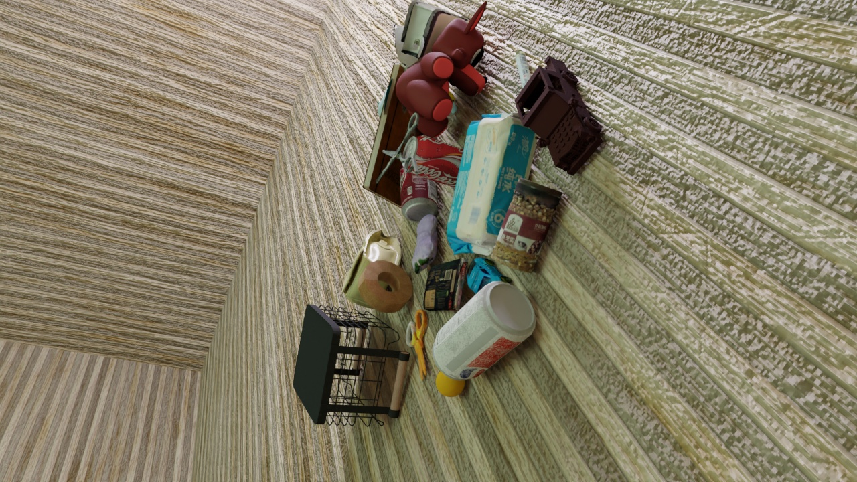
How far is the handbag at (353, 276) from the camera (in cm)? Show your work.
Edges: (393, 236), (355, 303)
Real size across the line of sight ≈ 15.0 cm
Size in pixels = sqrt((393 - 355)^2 + (303 - 236)^2) = 77 px
Focal length ≈ 610 px
Distance = focal length * real size / size in pixels = 610 * 15.0 / 77 = 118.8 cm
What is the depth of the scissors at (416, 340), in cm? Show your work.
Edges: (423, 310), (422, 379)
Real size across the line of sight ≈ 11.2 cm
Size in pixels = sqrt((423 - 422)^2 + (379 - 310)^2) = 69 px
Distance = focal length * real size / size in pixels = 610 * 11.2 / 69 = 99.0 cm
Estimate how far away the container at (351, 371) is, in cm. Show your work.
Edges: (351, 309), (351, 424)
Real size across the line of sight ≈ 20.2 cm
Size in pixels = 424 - 309 = 115 px
Distance = focal length * real size / size in pixels = 610 * 20.2 / 115 = 107.1 cm
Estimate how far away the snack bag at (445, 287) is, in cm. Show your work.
Edges: (446, 262), (446, 310)
Real size across the line of sight ≈ 7.3 cm
Size in pixels = 310 - 262 = 48 px
Distance = focal length * real size / size in pixels = 610 * 7.3 / 48 = 92.8 cm
